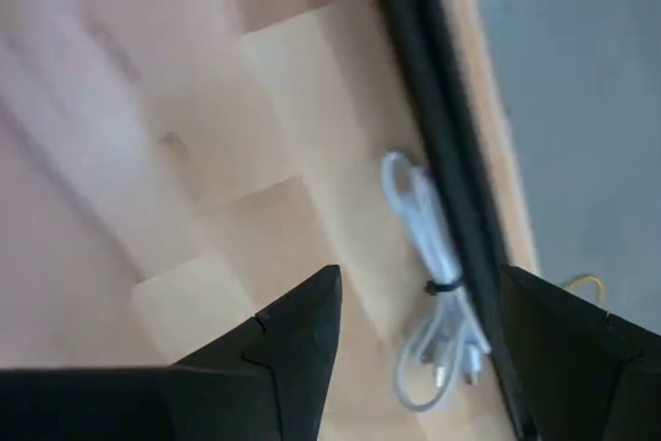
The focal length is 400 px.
- How does the arm need to move the fingertips, in the gripper frame, to reach the dark rail at [447, 184] in cm? A rough figure will do. Spell it out.
- Right by one centimetre, then up by one centimetre, then forward by seven centimetres
